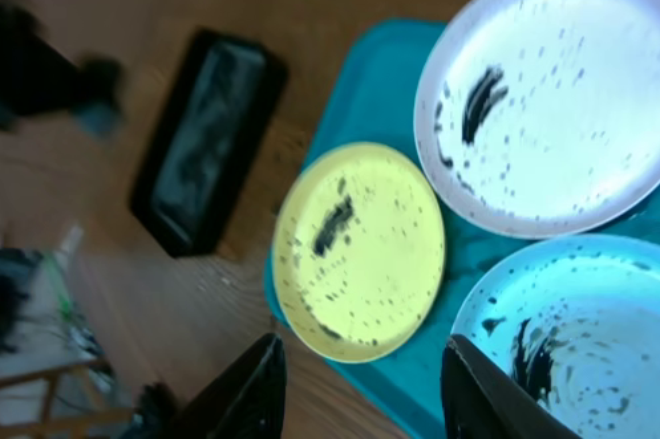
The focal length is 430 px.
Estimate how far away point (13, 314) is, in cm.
217.1
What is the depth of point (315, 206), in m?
0.427
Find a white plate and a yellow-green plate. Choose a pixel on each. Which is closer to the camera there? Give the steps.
White plate: at (567, 60), depth ≈ 29.7 cm
Yellow-green plate: at (360, 231), depth ≈ 39.1 cm
Depths: 29.7 < 39.1
Closer: white plate
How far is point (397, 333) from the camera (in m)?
0.347
